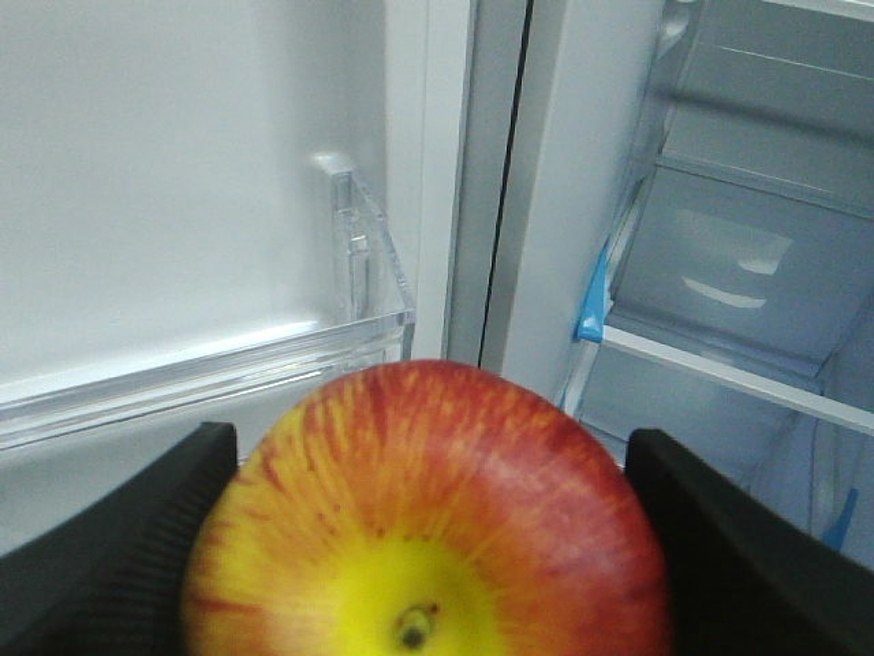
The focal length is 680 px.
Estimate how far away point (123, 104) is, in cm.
20.5
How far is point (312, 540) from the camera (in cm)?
8.6
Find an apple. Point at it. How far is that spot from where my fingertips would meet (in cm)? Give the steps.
Where the fingertips would meet: pixel (434, 473), depth ≈ 12.0 cm
Apple: pixel (418, 465), depth ≈ 8.9 cm
Forward = object depth − fingertip depth = 8.9 − 12.0 = -3.1 cm
Right of the fingertips ≈ -0.2 cm
Down from the fingertips ≈ -0.9 cm
Straight-line distance = √(forward² + right² + down²) = √((-3.1)² + (-0.2)² + (-0.9)²) = 3.2 cm
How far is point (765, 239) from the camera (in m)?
0.879
